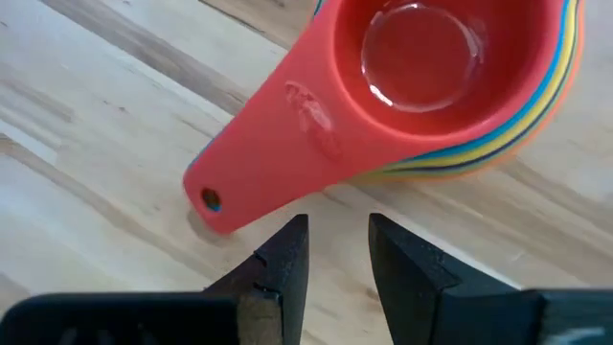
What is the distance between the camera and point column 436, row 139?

89 millimetres or so.

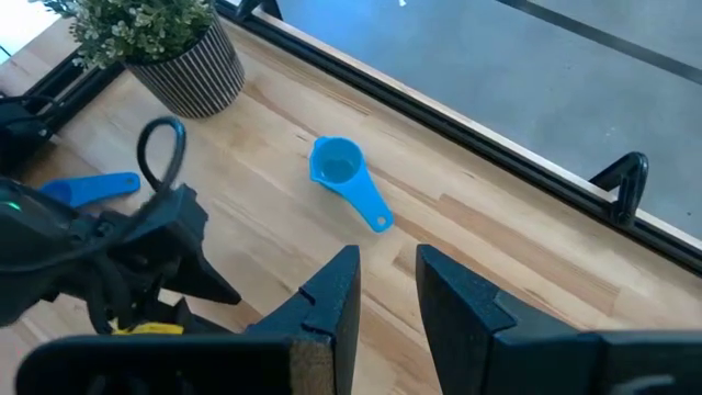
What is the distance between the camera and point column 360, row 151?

444 millimetres or so.

